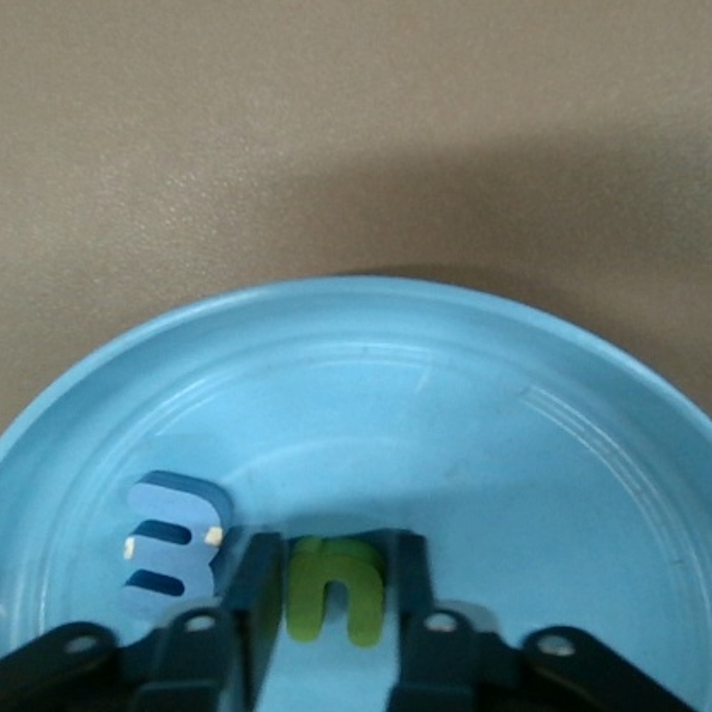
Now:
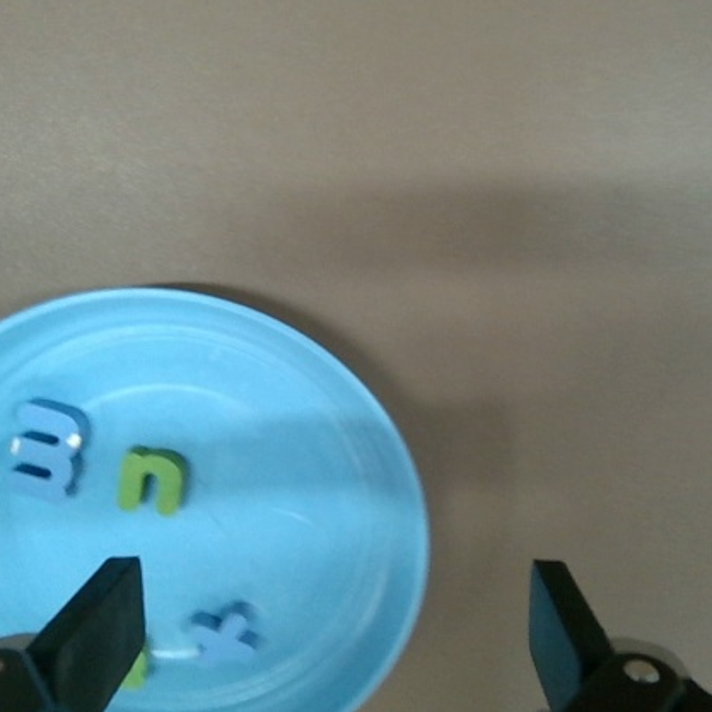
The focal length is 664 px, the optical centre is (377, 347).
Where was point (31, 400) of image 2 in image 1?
[146, 475]
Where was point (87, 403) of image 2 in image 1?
[229, 475]
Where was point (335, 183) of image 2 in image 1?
[599, 69]
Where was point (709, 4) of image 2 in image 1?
out of view
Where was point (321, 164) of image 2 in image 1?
[573, 40]
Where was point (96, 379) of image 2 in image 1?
[239, 437]
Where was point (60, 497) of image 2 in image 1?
hidden
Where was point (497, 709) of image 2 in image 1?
out of view
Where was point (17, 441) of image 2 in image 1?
[131, 540]
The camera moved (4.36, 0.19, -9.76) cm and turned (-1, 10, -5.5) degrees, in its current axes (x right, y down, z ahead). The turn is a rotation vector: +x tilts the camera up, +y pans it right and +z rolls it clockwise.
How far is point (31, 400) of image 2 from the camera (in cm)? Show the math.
Match in image 1: (146, 475)
Lens distortion: small
With the camera's turn undone = (146, 475) rotated by (1, -10, 5.5) degrees = (-5, 443)
Shift in y = 443 - 400 = 43 px
Pixels from centre = 443 - 347 = 96 px
Depth = (focal length * move down - pixels from centre * move ahead) / shift = (664 * 0.19 - 96 * (-9.76)) / 43 = (126.16 - (-936.96)) / 43 = 1063.12 / 43 = 24.7 cm
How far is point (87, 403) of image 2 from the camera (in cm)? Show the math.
Match in image 1: (229, 475)
Lens distortion: small
With the camera's turn undone = (229, 475) rotated by (1, -10, 5.5) degrees = (90, 449)
Shift in y = 449 - 403 = 46 px
Pixels from centre = 449 - 347 = 102 px
Depth = (focal length * move down - pixels from centre * move ahead) / shift = (664 * 0.19 - 102 * (-9.76)) / 46 = (126.16 - (-995.52)) / 46 = 1121.68 / 46 = 24.4 cm
